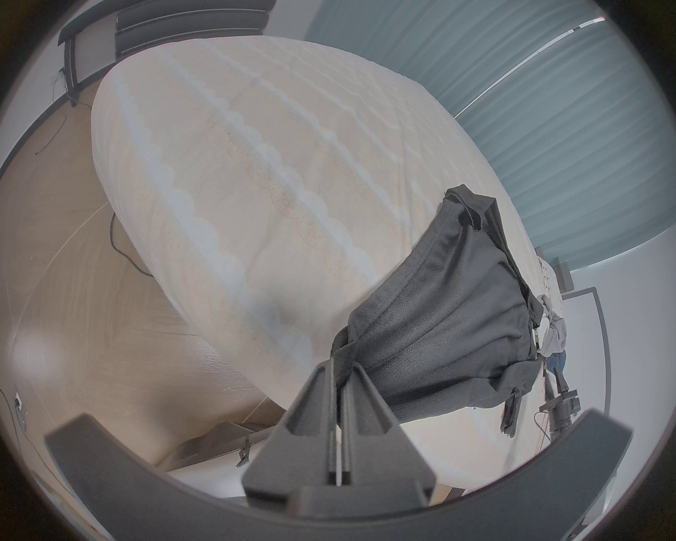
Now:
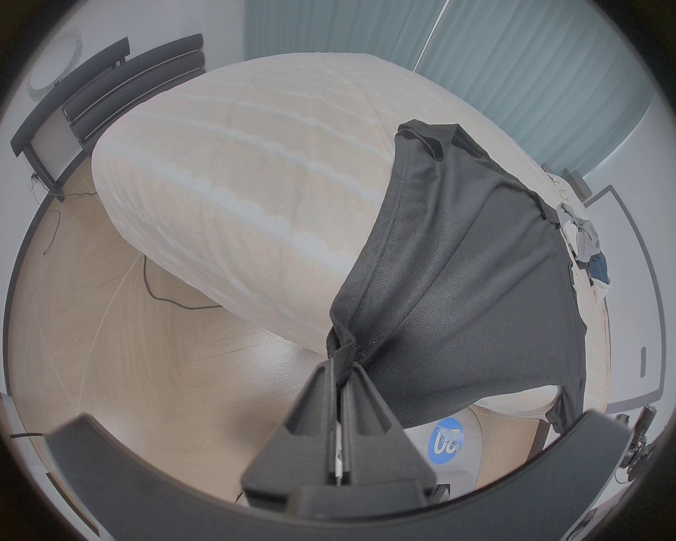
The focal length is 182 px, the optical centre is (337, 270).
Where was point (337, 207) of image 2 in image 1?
[310, 266]
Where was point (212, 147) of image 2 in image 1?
[200, 127]
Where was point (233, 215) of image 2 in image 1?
[183, 234]
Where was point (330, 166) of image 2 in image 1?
[324, 205]
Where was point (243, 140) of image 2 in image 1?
[238, 131]
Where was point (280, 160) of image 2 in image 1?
[268, 175]
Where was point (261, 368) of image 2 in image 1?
[196, 360]
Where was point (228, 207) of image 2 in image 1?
[181, 221]
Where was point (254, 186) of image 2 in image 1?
[219, 203]
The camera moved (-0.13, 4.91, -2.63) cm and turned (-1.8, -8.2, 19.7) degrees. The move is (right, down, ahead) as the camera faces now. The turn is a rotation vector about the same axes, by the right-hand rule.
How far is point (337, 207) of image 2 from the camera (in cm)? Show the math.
Same point in image 1: (310, 266)
Lens distortion: small
With the camera's turn undone = (310, 266) rotated by (1.8, 8.2, -19.7) degrees = (335, 265)
Parallax in y = 265 - 207 = 58 px
Pixels from centre = 265 - 270 = -5 px
Depth = (focal length × move down - pixels from centre × move ahead) / parallax = (182 × 4.91 - (-5) × (-2.63)) / 58 = (893.62 - 13.15) / 58 = 880.47 / 58 = 15.2 cm
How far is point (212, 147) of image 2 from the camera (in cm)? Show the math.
Same point in image 1: (200, 127)
Lens distortion: too large to triangulate
Depth ≈ 14.2 cm
